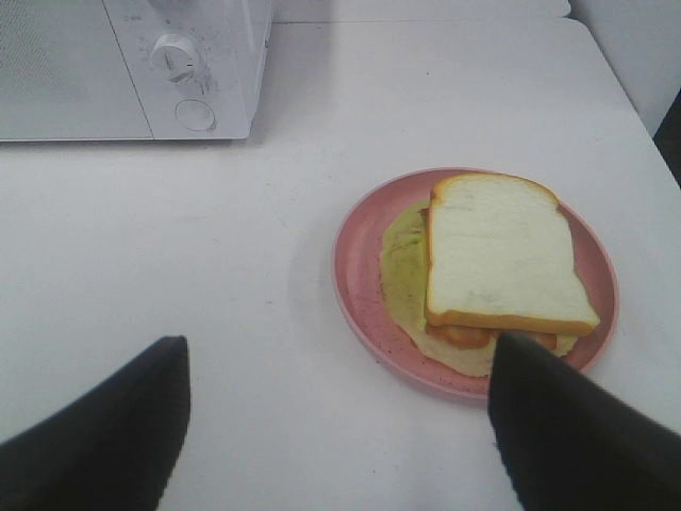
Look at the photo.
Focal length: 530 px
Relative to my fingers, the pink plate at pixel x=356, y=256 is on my right.
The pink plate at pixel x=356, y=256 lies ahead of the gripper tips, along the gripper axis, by 30.0 cm.
